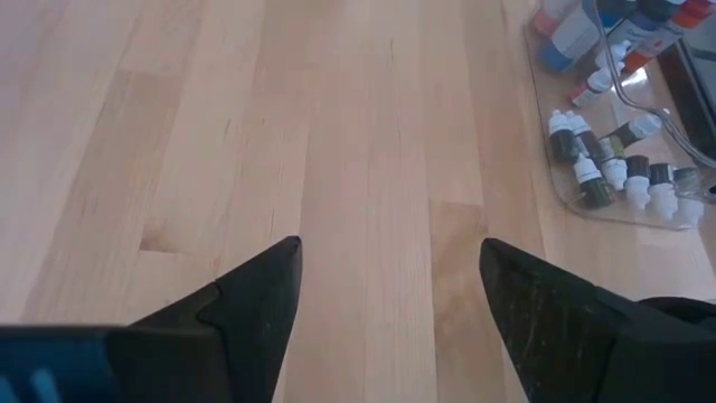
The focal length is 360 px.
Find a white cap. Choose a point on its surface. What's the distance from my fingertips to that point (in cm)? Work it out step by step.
Where the fingertips would meet: at (391, 263), depth ≈ 10.9 cm
White cap: at (638, 183), depth ≈ 29.8 cm
Ahead = object depth - fingertip depth = 29.8 - 10.9 = 18.9 cm
Right of the fingertips ≈ 22.5 cm
Down from the fingertips ≈ -3.4 cm
Straight-line distance = √(ahead² + right² + down²) = √(18.9² + 22.5² + (-3.4)²) = 29.6 cm
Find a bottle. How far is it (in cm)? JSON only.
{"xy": [672, 31], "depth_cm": 32.4}
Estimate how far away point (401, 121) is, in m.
0.291
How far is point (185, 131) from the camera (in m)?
0.248
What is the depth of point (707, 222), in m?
0.315
